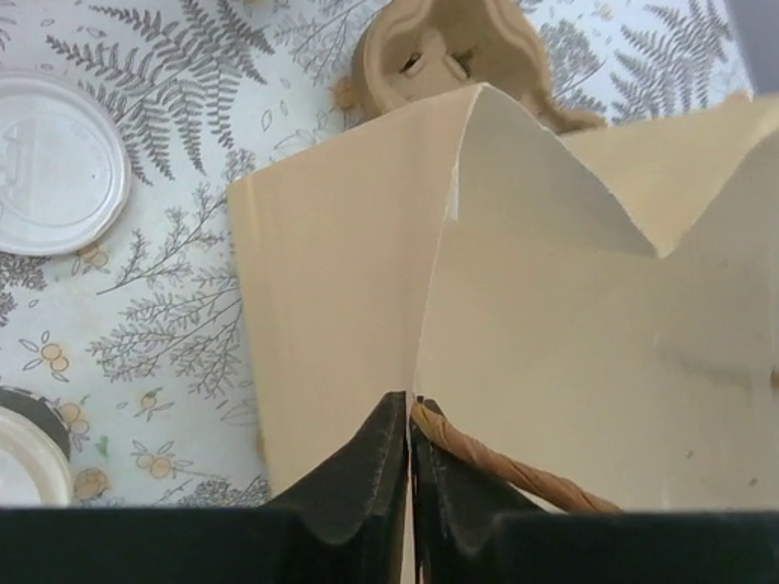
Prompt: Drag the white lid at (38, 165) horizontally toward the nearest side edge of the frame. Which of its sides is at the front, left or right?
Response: left

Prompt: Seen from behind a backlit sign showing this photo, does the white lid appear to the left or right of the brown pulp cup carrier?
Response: right

